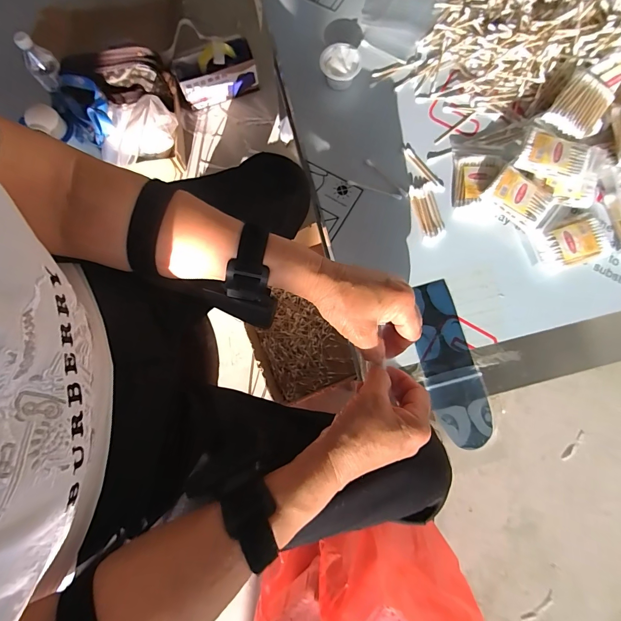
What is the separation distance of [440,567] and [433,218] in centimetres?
59.8

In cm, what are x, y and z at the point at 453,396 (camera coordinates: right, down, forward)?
(16.5, 9.9, 39.9)

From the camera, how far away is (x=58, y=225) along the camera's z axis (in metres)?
0.251

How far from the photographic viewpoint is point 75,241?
26.3 centimetres

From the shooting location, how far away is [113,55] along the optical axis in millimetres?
825

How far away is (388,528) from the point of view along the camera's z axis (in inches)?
23.82

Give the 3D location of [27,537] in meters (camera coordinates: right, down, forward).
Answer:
(-0.124, 0.099, 0.151)

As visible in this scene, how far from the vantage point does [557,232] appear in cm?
41.5

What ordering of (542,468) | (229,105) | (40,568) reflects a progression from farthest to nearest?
(229,105) > (542,468) > (40,568)

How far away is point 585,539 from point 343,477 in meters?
0.875

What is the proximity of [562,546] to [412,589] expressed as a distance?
1.614 ft

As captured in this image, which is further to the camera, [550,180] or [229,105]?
[229,105]

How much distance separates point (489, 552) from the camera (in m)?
0.784

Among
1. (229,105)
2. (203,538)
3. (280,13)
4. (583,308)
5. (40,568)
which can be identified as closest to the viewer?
(40,568)

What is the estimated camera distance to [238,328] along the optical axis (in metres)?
0.889

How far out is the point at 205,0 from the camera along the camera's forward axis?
3.609 ft

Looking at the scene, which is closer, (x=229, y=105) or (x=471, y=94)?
(x=471, y=94)

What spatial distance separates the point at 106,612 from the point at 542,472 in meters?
0.921

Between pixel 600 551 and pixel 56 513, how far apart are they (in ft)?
3.519

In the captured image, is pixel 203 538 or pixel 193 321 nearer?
pixel 203 538

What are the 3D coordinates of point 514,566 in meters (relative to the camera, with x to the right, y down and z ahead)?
(0.459, 0.576, 0.779)

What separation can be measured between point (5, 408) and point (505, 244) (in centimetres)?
48.9

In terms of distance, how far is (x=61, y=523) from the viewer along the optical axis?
17.1 cm
